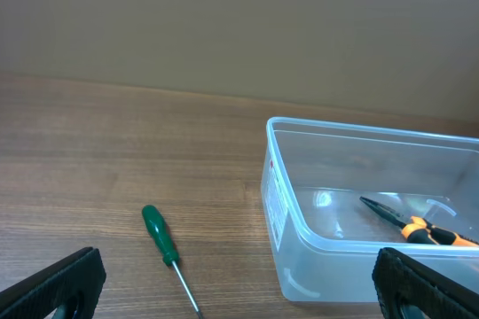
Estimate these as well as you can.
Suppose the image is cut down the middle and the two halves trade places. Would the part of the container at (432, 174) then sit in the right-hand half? no
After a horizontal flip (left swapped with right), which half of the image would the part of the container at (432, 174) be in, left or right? left
